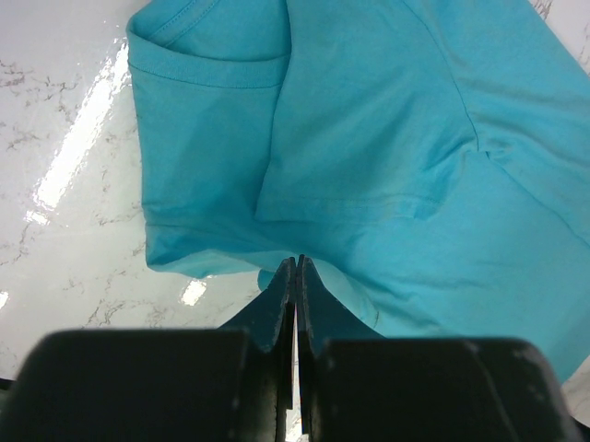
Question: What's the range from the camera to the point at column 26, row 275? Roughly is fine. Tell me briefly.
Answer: The point at column 26, row 275 appears at a camera distance of 25 cm.

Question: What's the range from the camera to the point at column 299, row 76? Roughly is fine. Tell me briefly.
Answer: The point at column 299, row 76 appears at a camera distance of 24 cm.

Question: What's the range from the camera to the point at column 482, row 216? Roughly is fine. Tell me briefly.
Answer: The point at column 482, row 216 appears at a camera distance of 34 cm.

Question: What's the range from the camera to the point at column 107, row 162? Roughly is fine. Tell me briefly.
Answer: The point at column 107, row 162 appears at a camera distance of 23 cm.

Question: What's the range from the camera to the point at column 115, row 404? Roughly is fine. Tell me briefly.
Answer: The point at column 115, row 404 appears at a camera distance of 3 cm.

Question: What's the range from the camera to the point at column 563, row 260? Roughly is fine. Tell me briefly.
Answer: The point at column 563, row 260 appears at a camera distance of 40 cm.

